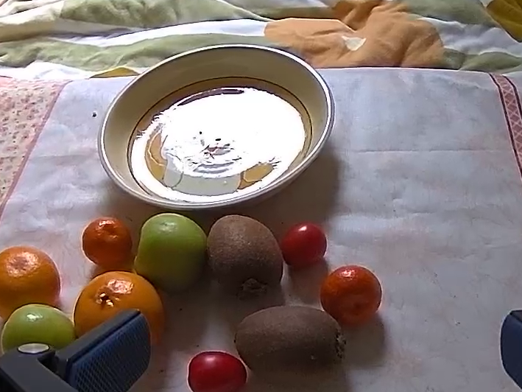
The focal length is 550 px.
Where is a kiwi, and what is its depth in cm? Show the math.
Location: (245, 259)
Opposite edges: (230, 215), (257, 294)
Size in pixels = sqrt((257 - 230)^2 + (294 - 215)^2) = 83 px
Physical size: about 5.7 cm
Distance = focal length * physical size / size in pixels = 550 * 5.7 / 83 = 37.8 cm
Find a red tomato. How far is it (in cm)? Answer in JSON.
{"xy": [216, 371], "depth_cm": 31.8}
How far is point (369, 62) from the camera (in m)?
0.816
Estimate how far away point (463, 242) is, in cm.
40.1
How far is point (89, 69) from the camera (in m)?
0.875
